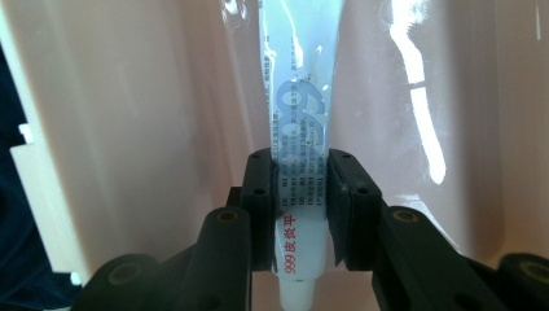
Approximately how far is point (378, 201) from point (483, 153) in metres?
0.122

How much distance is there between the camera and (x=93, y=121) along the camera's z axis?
0.250 ft

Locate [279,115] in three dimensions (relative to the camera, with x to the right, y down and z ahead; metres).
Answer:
(0.002, -0.012, 0.090)

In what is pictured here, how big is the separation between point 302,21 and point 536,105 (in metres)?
0.144

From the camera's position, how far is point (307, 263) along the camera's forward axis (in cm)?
10.6

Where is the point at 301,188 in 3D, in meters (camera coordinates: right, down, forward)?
(0.009, 0.011, 0.095)

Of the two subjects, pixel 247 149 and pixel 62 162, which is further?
pixel 247 149

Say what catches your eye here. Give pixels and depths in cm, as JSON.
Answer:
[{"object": "white ointment tube", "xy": [298, 161], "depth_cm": 9.3}]

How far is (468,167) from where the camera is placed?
16.0 cm

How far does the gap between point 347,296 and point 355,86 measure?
0.461ft

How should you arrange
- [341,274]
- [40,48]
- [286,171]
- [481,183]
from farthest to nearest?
[341,274], [481,183], [286,171], [40,48]

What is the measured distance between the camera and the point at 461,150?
6.25 inches

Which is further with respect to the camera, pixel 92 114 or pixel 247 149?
pixel 247 149

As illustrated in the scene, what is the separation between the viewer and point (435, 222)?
0.560 feet

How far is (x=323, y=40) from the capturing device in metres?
0.083

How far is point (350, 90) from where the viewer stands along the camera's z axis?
0.549ft

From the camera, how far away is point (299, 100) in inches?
3.47

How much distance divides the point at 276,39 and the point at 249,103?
0.334 ft
